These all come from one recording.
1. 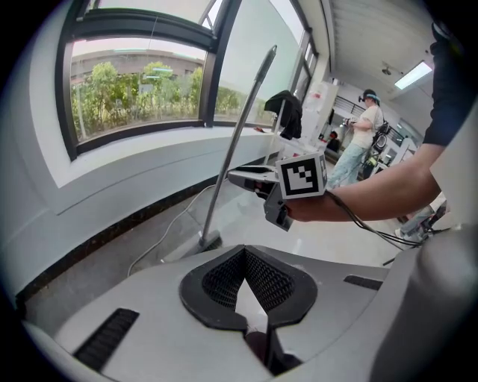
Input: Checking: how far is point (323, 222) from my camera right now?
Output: 80.5 centimetres, roughly.
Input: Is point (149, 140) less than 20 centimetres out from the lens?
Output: no
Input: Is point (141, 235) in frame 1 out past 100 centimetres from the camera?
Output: no
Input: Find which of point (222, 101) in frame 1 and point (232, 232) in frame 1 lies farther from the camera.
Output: Point (222, 101) in frame 1, I'd say.
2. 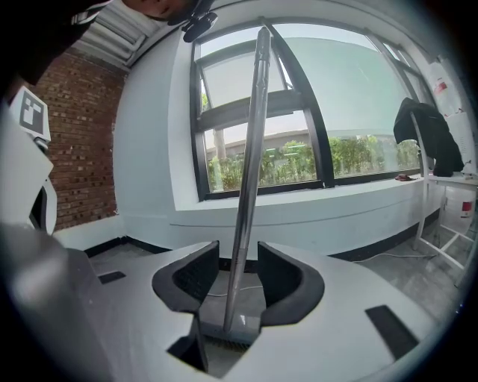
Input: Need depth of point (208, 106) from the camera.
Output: I'd estimate 92.0 centimetres.
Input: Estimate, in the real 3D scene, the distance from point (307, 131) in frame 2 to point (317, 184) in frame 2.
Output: They're about 38.6 centimetres apart.
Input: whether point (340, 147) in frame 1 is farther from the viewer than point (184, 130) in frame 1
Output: yes
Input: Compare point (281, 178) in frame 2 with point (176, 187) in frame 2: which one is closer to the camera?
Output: Point (176, 187) in frame 2 is nearer the lens.
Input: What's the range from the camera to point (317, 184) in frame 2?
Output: 63.6 centimetres.
